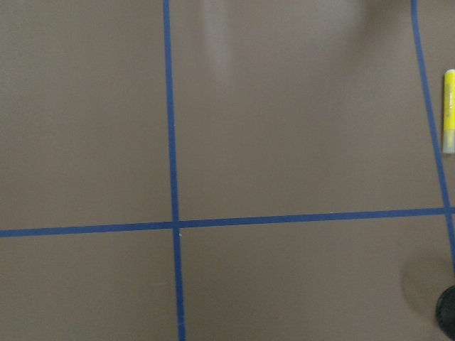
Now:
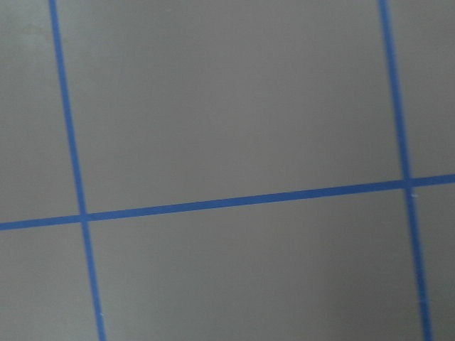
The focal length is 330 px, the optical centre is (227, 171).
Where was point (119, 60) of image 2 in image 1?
out of view
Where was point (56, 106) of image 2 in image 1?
out of view
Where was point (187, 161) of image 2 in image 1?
[31, 196]
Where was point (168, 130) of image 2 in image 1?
[18, 169]
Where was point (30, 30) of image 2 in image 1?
out of view
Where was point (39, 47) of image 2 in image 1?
out of view
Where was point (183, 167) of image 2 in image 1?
[28, 200]
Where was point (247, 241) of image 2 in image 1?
[75, 265]
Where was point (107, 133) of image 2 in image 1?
out of view
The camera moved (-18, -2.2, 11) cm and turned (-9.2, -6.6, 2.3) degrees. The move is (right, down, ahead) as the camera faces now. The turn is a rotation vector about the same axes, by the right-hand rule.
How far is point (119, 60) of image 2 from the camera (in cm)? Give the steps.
Same point in image 1: out of view, so can't triangulate
Estimated depth ≈ 40.5 cm
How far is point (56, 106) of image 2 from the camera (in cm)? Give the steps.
Same point in image 1: out of view, so can't triangulate
Estimated depth ≈ 42.0 cm
